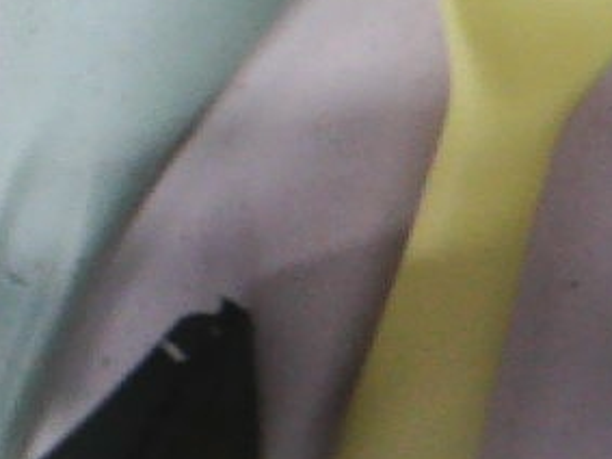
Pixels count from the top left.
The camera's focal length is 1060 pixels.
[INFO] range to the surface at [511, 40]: 4.5 inches
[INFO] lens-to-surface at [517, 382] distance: 5.1 inches
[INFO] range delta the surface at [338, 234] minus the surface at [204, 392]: 1.1 inches
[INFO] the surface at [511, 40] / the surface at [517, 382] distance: 1.7 inches
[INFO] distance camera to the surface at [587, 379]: 5.1 inches
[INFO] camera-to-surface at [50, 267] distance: 4.8 inches
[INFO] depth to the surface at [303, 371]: 5.2 inches
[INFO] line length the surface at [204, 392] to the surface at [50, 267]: 1.2 inches
